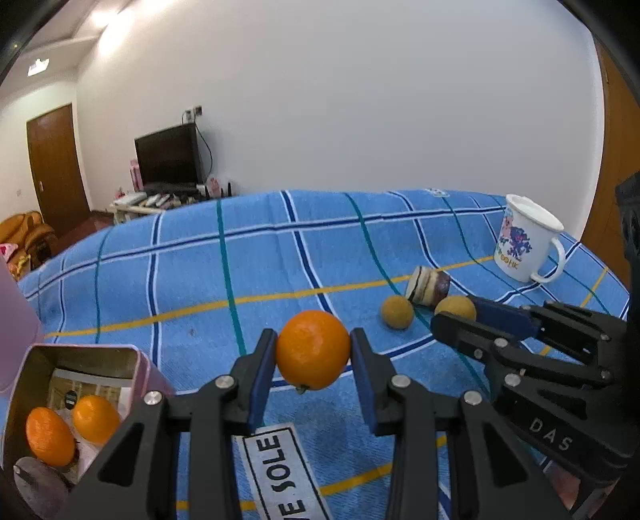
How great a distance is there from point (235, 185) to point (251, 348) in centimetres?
150.7

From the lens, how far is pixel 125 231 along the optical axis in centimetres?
22.2

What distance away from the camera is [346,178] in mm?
1193

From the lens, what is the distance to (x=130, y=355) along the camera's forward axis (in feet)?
0.392

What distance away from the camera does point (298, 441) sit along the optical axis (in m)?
0.119

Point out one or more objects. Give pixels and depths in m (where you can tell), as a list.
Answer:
- printed card (280, 472): 0.102 m
- pink metal tin (80, 394)
- blue checked cloth (240, 256): 0.230 m

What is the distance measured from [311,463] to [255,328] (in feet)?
0.362

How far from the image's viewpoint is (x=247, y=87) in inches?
41.90

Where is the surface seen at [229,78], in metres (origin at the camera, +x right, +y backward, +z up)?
(-0.504, -1.051, 1.172)

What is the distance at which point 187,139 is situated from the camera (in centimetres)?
124.6

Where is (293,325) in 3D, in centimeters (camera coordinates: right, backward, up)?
(-0.9, -11.1, -2.4)

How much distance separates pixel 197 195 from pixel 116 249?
1364 mm

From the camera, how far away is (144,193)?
5.246ft

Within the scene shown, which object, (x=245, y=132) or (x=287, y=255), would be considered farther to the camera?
(x=245, y=132)

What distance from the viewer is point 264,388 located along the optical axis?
0.276 feet

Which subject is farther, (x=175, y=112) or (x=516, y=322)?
(x=175, y=112)

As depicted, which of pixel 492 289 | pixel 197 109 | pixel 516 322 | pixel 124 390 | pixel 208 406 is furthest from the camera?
pixel 197 109

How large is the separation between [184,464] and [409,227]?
316mm
